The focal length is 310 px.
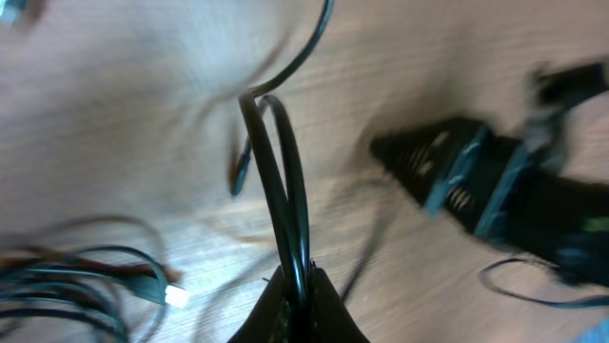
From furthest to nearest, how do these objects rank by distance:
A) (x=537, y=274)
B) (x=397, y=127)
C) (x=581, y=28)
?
(x=537, y=274) → (x=581, y=28) → (x=397, y=127)

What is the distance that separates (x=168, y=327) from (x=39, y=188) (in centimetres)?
14.0

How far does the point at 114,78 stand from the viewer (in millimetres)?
191

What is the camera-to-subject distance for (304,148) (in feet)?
0.838

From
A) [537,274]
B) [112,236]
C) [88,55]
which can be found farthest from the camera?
[537,274]

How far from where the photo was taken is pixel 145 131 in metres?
0.205

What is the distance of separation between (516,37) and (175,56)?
0.337 metres

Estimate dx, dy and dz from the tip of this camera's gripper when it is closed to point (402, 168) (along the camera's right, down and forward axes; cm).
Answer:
(7.3, -3.7, 13.1)

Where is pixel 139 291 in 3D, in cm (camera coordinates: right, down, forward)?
(-12.4, 8.9, 22.9)

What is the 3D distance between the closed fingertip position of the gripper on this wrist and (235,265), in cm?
17.7

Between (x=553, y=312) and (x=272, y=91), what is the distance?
0.613 m

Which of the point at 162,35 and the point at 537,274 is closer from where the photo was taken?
the point at 162,35

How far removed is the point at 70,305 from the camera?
0.699 ft

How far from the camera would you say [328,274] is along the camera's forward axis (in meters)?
0.301

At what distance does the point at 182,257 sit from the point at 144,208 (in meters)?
0.049

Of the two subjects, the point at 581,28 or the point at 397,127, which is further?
the point at 581,28

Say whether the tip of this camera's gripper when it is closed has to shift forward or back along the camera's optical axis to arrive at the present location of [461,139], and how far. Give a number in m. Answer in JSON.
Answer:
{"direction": "forward", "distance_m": 0.095}

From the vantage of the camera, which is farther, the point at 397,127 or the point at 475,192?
the point at 397,127

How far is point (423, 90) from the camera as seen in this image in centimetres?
29.1

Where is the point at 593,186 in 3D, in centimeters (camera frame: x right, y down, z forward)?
(16.9, 0.8, 17.9)

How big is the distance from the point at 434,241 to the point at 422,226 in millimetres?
32

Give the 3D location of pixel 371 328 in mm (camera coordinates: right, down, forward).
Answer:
(75, 176, 346)

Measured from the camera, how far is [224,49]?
0.212m

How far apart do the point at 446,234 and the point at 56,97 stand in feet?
1.236

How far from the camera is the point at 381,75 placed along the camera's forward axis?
26.8 centimetres

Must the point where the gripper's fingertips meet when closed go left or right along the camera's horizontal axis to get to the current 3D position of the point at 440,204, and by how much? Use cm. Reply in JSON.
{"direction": "right", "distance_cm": 8.9}

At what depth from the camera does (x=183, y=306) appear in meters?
0.248
